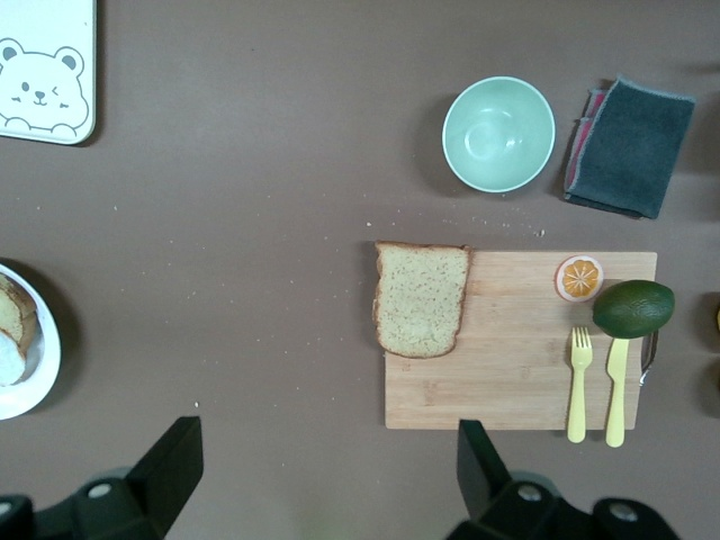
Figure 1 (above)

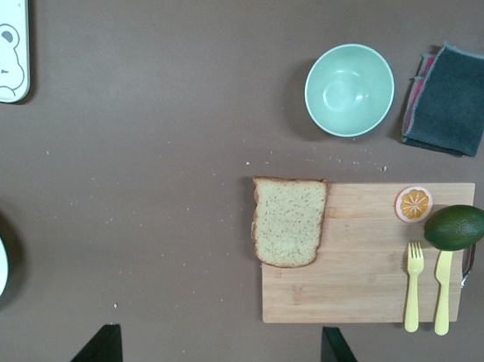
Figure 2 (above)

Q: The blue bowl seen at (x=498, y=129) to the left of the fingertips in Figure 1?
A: No.
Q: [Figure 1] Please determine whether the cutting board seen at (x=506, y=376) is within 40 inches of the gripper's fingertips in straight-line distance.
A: Yes.
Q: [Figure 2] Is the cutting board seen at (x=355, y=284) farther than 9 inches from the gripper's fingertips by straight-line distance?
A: Yes.
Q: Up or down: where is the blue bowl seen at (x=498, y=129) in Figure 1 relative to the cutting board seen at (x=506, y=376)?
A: Up.
